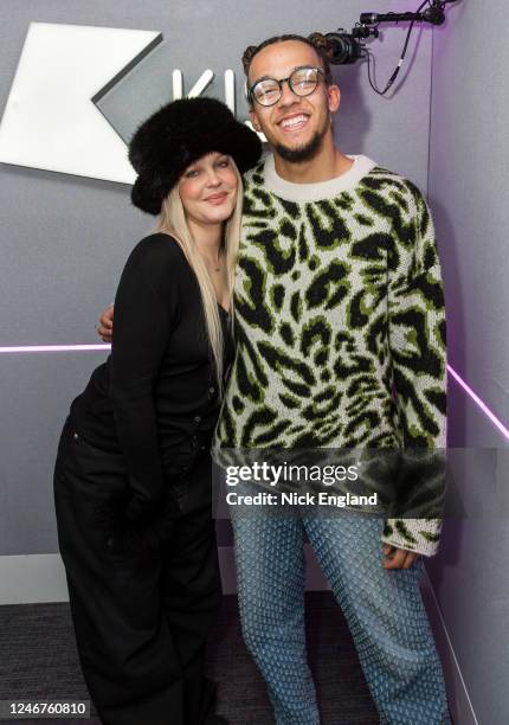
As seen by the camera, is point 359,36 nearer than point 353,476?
No

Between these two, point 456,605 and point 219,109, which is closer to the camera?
point 219,109

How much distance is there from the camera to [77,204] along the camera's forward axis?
239cm

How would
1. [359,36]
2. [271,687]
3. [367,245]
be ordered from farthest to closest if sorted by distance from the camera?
1. [359,36]
2. [271,687]
3. [367,245]

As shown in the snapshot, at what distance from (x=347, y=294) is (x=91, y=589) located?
3.35 ft

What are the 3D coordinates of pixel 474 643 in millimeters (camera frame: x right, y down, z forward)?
(571, 731, 1877)

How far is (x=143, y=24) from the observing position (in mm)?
2260

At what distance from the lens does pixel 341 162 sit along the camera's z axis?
159 centimetres

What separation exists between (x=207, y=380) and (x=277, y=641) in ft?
2.16

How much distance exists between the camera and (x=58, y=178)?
7.79 ft

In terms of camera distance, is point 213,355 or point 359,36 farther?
point 359,36

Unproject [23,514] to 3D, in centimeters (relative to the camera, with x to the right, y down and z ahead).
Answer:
(-86, 56, 267)

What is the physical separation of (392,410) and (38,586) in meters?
1.72

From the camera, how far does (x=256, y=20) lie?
2258 mm

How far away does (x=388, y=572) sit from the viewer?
159cm

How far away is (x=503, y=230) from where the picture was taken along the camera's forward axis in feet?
5.07

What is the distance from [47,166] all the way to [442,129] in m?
1.24

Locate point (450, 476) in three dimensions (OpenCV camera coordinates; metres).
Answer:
(0.46, 0.27, 1.68)

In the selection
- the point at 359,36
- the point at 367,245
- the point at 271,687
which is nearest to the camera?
the point at 367,245

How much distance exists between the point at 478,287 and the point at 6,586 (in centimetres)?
204

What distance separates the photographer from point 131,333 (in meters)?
1.55

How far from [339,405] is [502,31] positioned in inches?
34.4

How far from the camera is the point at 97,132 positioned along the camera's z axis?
2303mm
